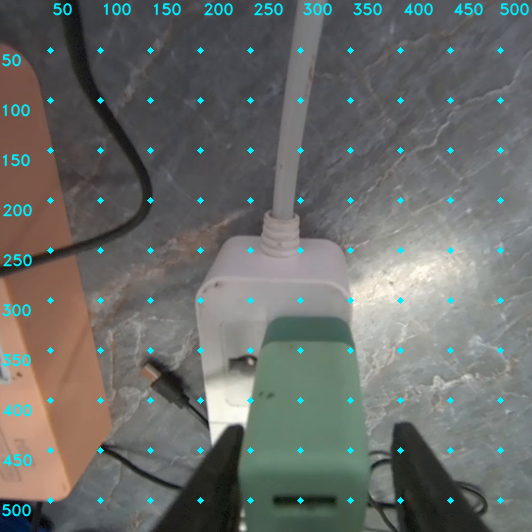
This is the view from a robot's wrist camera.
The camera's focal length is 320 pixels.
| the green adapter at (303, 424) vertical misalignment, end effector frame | 31 millimeters up |
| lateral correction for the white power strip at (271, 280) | Left |
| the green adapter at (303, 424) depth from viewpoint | 65 millimeters |
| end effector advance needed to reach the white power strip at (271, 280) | 20 millimeters |
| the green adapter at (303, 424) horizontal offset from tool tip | 2 millimeters left |
